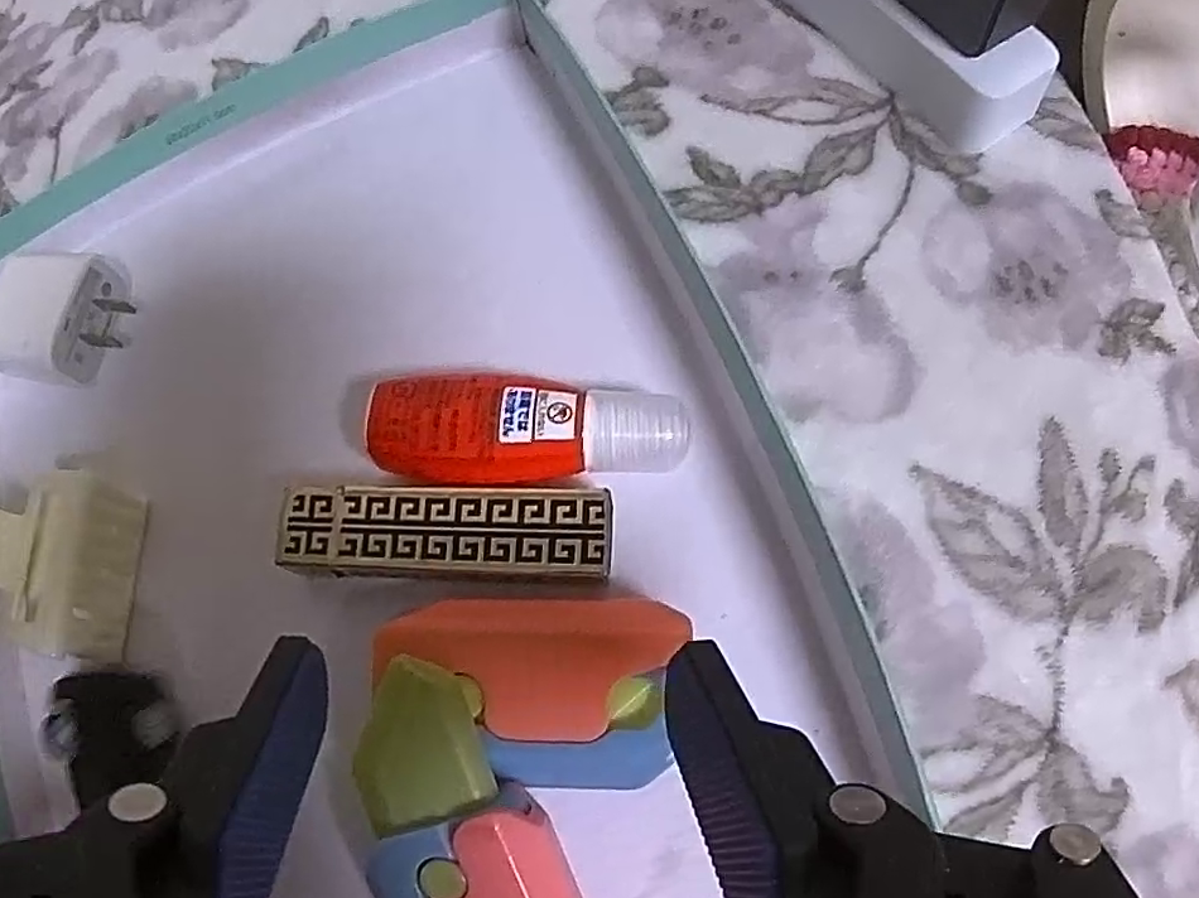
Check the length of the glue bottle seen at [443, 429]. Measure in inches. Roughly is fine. 3in
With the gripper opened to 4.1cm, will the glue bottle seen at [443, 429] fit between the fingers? yes
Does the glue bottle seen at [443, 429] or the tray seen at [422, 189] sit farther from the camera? the tray
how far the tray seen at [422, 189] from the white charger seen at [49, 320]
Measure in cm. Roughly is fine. 12cm
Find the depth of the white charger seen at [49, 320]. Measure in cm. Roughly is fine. 21cm
